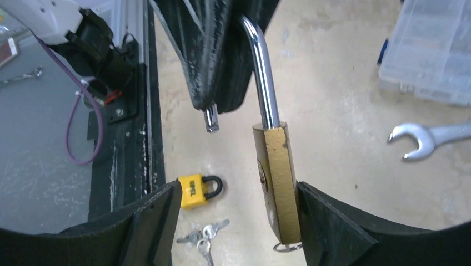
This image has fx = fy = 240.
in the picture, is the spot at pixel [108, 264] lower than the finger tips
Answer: Yes.
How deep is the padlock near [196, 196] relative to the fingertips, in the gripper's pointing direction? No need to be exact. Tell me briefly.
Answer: Roughly 4 in ahead of the tips.
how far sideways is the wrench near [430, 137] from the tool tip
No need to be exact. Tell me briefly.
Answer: It's 10 in right.
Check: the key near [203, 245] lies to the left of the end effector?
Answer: Yes
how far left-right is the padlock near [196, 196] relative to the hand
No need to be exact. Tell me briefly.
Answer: 2 in left, roughly.
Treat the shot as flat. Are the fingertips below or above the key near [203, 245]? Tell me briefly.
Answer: In the shot, the fingertips are above the key near [203, 245].
